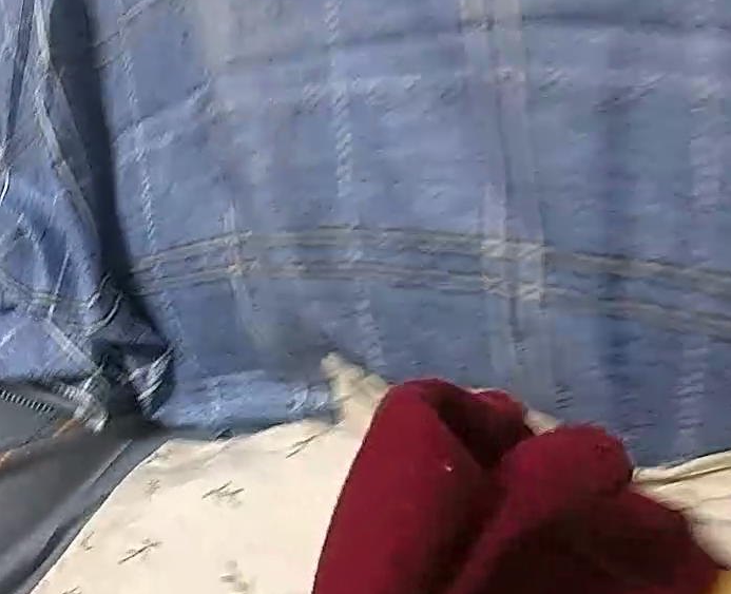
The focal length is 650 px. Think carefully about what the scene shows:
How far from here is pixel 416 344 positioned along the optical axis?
28.2 centimetres

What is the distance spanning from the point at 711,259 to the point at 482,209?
0.288ft

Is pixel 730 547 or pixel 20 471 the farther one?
pixel 20 471

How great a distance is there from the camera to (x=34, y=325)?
38.3 centimetres

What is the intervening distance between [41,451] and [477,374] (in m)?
0.286

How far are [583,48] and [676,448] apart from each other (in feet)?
0.515

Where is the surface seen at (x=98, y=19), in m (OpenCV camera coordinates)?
(-0.141, -0.163, 0.316)

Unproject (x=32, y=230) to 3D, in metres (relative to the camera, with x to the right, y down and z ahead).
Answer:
(-0.213, -0.055, 0.382)

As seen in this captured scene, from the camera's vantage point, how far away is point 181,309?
341 millimetres

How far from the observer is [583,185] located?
227 millimetres

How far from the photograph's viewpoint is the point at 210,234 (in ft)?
1.033

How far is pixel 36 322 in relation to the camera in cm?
38.2

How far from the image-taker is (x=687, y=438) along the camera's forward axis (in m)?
0.229

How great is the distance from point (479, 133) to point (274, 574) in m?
0.193

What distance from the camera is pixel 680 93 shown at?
20.1 cm

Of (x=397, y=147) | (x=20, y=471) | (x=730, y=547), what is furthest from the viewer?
(x=20, y=471)

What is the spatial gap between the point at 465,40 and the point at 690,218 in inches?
4.07

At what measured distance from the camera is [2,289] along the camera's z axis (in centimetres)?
38.4

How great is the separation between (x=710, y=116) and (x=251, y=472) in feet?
0.798

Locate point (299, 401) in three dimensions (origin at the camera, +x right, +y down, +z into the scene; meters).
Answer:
(-0.033, 0.052, 0.320)

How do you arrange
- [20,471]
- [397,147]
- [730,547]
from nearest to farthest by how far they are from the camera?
[730,547] → [397,147] → [20,471]

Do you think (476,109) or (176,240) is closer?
(476,109)

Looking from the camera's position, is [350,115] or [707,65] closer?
[707,65]
